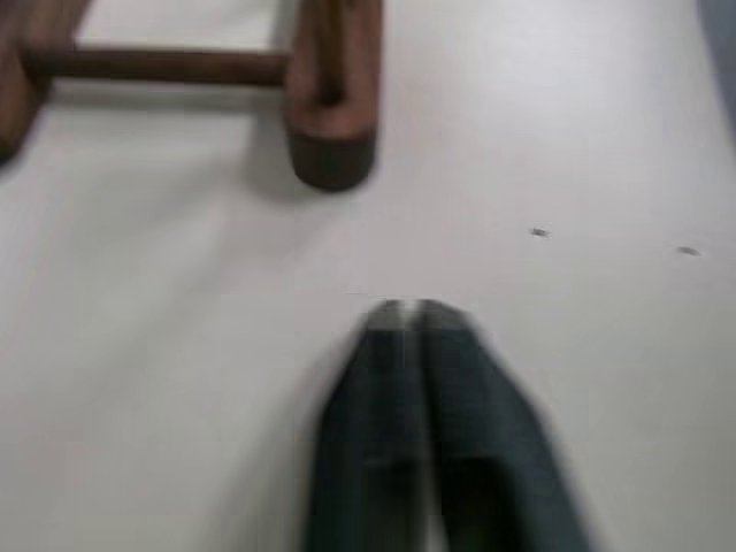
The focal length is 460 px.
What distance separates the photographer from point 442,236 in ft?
0.37

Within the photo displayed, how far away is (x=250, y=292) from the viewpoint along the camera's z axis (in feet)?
0.34

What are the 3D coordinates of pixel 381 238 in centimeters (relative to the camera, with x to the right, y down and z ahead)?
(0.4, -0.9, 11.2)

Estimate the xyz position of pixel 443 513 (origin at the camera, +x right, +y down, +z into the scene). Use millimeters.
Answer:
(12, 37, 70)

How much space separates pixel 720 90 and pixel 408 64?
0.10 metres

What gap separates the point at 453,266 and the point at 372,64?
5.3 cm

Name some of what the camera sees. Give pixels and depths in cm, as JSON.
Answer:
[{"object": "wooden dish rack", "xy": [328, 108], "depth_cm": 10.5}]

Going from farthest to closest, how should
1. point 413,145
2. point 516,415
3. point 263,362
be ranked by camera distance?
point 413,145 → point 263,362 → point 516,415

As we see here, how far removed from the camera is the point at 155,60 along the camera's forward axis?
118mm

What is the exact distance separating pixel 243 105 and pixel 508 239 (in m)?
0.08

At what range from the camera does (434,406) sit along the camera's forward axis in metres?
0.07

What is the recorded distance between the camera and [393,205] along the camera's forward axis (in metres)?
0.12

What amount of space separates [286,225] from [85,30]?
0.322ft

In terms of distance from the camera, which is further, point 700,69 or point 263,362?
point 700,69

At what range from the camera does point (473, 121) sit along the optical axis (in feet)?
0.42

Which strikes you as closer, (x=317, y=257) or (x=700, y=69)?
(x=317, y=257)

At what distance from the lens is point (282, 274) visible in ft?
0.35

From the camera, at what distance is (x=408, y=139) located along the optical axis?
12.6 centimetres
